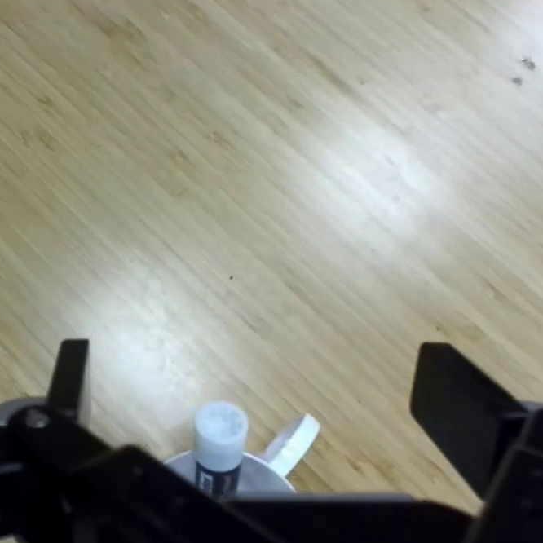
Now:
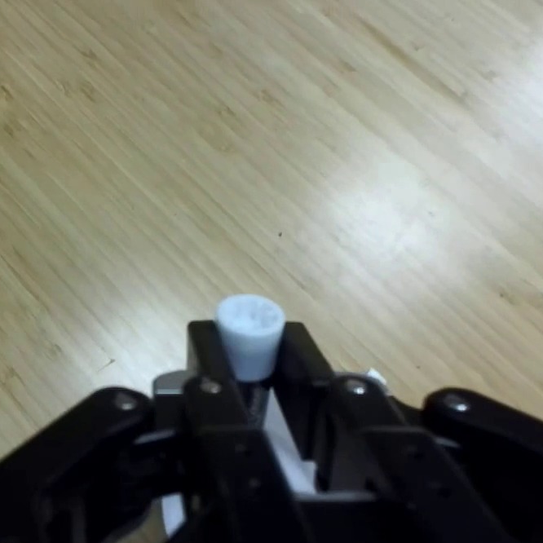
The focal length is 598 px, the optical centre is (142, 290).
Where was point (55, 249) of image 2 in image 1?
[20, 300]
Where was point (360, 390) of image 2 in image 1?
on the gripper
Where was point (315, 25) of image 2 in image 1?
[265, 62]
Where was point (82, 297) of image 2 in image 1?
[47, 346]
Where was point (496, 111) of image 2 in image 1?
[437, 144]
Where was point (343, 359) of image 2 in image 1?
[290, 396]
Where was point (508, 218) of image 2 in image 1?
[446, 253]
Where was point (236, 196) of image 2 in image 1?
[190, 241]
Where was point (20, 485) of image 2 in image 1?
on the gripper
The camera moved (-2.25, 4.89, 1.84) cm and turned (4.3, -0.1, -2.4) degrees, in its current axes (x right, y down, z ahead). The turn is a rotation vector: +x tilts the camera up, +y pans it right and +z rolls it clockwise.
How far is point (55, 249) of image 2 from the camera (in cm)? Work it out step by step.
Match in image 1: (20, 300)
Lens distortion: small
Without the rotation = (20, 300) rotated by (-4.3, 0.1, 2.4) degrees = (19, 340)
Disparity in y = 340 - 249 = 91 px
Pixels from centre = 340 - 290 = 50 px
Depth = (focal length * move down - pixels from centre * move ahead) / disparity = (598 * 4.89 - 50 * 1.84) / 91 = (2924.22 - 92) / 91 = 2832.22 / 91 = 31.1 cm
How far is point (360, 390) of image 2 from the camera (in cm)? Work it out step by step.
Match in image 1: it moves with the camera, so can't triangulate
Depth by eye ~ 12.6 cm
